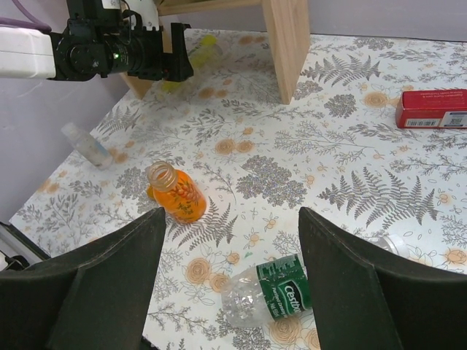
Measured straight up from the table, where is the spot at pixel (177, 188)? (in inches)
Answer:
3.4
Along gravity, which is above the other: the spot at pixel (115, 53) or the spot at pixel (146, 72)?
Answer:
spot at pixel (115, 53)
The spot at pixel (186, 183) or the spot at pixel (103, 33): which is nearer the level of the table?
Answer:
spot at pixel (186, 183)
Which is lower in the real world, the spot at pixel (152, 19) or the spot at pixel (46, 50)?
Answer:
spot at pixel (152, 19)
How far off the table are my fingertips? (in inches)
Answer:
10.8
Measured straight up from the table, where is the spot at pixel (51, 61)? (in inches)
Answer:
10.5
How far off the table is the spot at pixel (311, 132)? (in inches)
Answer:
0.0
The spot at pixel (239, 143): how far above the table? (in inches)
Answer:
0.0
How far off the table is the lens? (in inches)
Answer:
15.9
